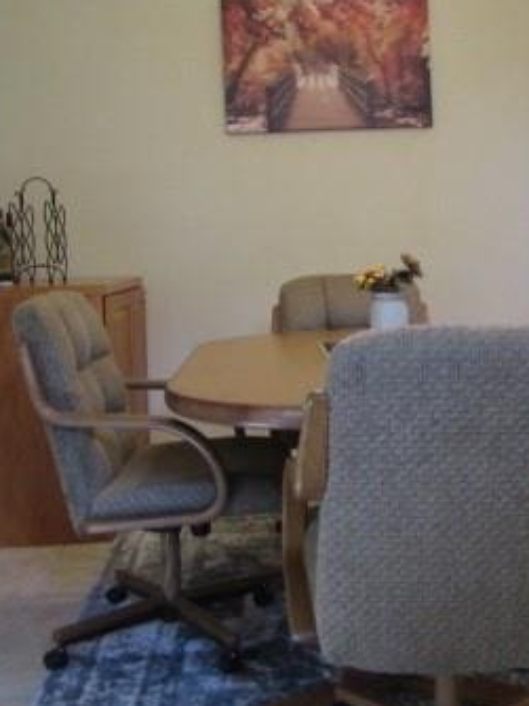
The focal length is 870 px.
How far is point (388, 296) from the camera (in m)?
2.422
